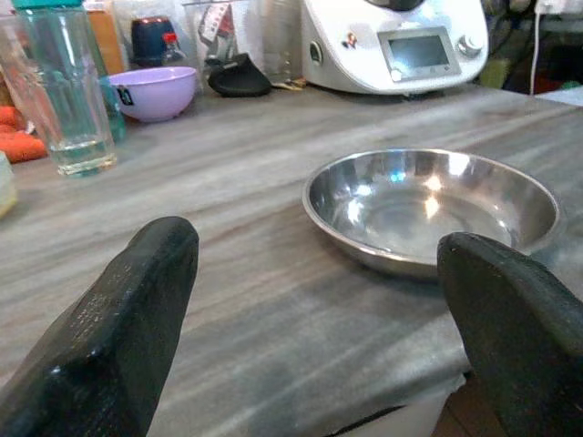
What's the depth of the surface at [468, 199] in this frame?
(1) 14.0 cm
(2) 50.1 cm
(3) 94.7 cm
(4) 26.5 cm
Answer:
(4) 26.5 cm
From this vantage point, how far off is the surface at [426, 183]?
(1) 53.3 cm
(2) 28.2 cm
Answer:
(2) 28.2 cm
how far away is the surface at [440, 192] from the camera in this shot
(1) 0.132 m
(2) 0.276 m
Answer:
(2) 0.276 m
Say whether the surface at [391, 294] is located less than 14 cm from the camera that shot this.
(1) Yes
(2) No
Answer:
(2) No
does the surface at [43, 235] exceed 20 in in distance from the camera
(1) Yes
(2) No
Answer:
(2) No
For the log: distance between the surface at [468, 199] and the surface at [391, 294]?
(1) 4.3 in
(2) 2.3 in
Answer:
(1) 4.3 in
